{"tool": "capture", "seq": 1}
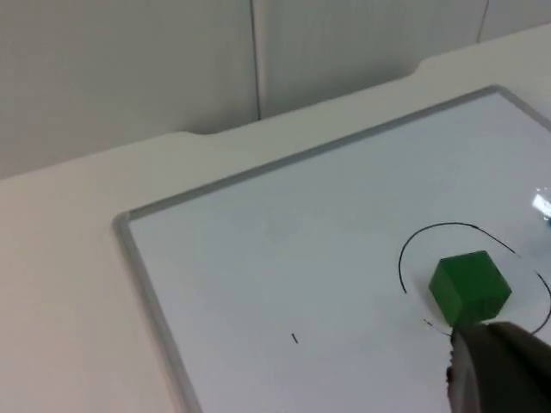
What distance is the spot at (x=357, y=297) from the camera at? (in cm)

Roughly 54.9 centimetres

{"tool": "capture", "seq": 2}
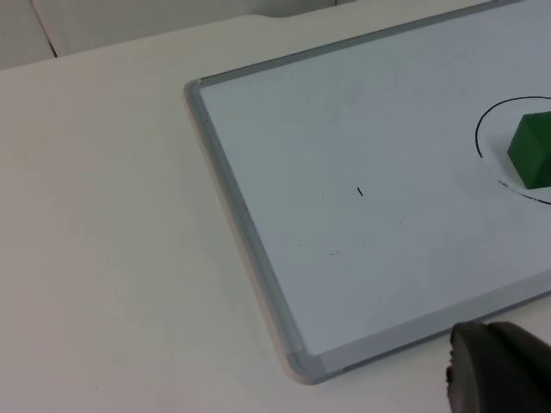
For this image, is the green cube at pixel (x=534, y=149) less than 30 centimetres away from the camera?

No

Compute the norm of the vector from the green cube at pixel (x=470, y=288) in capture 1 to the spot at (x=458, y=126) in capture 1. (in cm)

Roughly 31.3 centimetres

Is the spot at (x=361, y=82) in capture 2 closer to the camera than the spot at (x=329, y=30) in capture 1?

Yes

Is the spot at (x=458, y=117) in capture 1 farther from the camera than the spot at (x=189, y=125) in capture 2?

Yes

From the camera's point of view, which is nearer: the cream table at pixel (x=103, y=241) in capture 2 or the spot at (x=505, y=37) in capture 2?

The cream table at pixel (x=103, y=241) in capture 2

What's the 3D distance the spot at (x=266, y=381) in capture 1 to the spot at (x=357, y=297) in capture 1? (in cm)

Roughly 13.0 centimetres

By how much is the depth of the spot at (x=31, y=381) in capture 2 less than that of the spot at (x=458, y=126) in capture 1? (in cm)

32.5 centimetres

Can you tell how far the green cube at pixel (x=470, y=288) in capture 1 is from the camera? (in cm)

Roughly 49.6 centimetres

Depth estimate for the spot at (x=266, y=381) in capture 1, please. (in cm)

Roughly 49.0 centimetres

